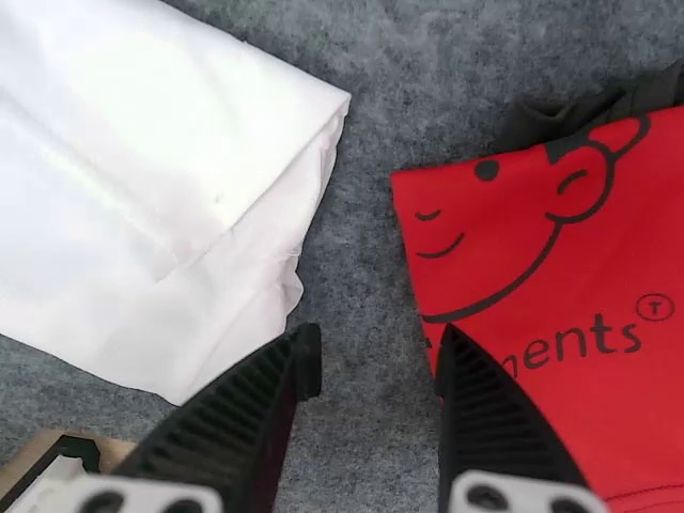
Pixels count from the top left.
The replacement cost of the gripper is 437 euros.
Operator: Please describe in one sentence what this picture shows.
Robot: Black gripper fingers are positioned above a grey surface on which lie a folded white cloth, a red fabric item printed with a cartoon face, and a piece of dark material.
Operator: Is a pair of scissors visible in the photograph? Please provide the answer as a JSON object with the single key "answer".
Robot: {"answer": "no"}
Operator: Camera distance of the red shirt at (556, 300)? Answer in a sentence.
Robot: The camera sees the red shirt at (556, 300) at a depth of 17.3cm.
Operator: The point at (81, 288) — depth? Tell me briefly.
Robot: The depth at the point at (81, 288) is 18.4cm.
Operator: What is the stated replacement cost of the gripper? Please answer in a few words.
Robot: 437 euros
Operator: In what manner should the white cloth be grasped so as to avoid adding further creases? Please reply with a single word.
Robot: Gently
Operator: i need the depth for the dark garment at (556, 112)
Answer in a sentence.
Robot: The camera sees the dark garment at (556, 112) at a depth of 17.9cm.
